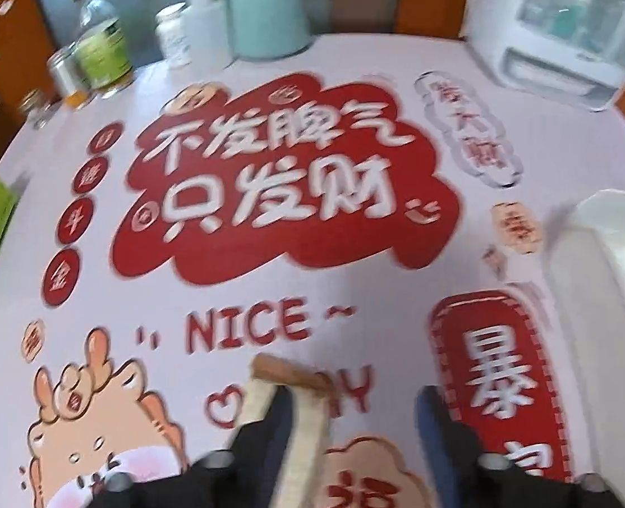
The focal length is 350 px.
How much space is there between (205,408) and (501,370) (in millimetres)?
211

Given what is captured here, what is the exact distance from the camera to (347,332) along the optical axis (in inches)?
9.16

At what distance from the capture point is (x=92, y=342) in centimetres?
23.6

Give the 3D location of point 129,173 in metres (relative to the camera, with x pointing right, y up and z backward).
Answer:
(-0.198, 0.093, -0.331)

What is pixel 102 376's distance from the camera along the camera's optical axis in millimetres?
221

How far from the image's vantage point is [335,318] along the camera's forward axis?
238mm

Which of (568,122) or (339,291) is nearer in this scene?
(339,291)

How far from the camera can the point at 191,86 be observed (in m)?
0.415

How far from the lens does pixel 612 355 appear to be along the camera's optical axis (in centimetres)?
16.1

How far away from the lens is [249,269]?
0.261 meters

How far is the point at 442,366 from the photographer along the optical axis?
216 mm

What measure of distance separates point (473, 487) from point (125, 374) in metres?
0.245

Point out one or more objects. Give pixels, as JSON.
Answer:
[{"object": "mint canister", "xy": [270, 13]}, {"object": "brown paper snack pack", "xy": [292, 462]}]

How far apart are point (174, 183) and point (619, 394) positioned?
0.411 m

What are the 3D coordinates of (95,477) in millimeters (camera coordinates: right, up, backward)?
(-171, -155, -180)

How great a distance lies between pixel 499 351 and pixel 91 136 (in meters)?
0.527

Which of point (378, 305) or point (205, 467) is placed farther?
point (378, 305)

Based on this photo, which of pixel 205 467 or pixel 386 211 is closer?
pixel 205 467
